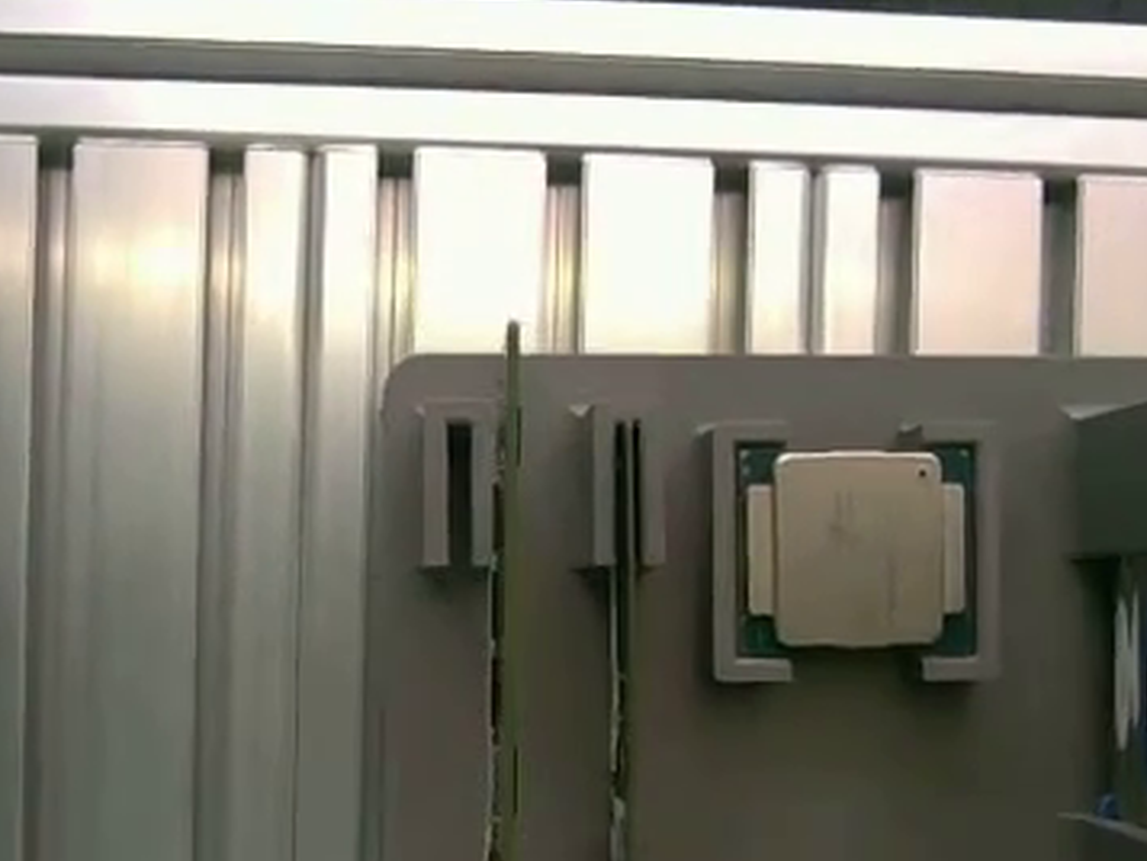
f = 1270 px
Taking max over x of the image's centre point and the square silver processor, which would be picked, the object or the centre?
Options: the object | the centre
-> the object
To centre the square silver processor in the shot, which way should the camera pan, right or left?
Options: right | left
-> right
